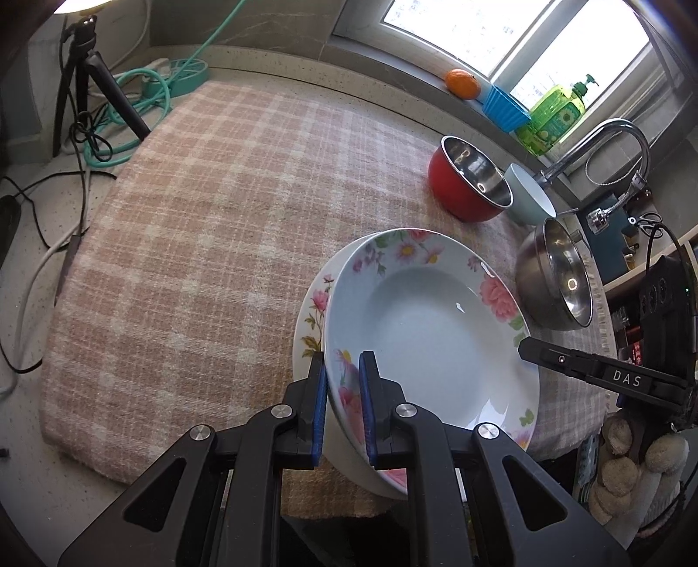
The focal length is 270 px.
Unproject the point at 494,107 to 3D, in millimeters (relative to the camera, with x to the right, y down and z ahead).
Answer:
(313, -376, 396)

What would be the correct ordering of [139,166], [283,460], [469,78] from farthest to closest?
[469,78], [139,166], [283,460]

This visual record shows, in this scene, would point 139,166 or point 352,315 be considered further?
point 139,166

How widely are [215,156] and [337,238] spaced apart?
142 millimetres

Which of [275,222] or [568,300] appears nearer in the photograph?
[275,222]

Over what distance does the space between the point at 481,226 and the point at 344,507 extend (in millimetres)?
331

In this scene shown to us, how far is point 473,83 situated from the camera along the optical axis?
35.8cm

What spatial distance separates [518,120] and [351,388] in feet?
1.966

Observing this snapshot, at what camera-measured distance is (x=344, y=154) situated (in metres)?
0.266

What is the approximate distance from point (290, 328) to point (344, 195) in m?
0.134

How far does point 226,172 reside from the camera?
205 millimetres

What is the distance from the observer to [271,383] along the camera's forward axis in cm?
15.9

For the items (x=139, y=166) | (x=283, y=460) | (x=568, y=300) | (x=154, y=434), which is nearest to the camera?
(x=283, y=460)

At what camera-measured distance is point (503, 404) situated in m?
0.160

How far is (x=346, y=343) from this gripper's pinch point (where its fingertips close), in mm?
8

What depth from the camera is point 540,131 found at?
41.0cm

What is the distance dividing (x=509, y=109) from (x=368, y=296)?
53.4 centimetres

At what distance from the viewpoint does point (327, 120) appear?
288mm

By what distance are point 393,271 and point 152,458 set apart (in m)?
0.204

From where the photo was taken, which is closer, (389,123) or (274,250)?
(274,250)

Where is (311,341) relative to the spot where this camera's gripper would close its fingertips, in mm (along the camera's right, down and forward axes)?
(-17, -7, 10)

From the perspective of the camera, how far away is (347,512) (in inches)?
5.42

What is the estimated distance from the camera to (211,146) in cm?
21.0

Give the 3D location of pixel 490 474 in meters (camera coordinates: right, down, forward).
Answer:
(0.036, 0.046, 0.048)

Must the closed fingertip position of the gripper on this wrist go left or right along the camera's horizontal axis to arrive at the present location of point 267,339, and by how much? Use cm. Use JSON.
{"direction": "left", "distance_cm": 5.0}

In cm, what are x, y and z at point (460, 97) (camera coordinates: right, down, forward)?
(23.3, -38.2, 39.8)

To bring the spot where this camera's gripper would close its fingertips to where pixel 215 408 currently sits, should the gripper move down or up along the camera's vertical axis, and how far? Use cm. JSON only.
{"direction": "down", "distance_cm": 3.9}
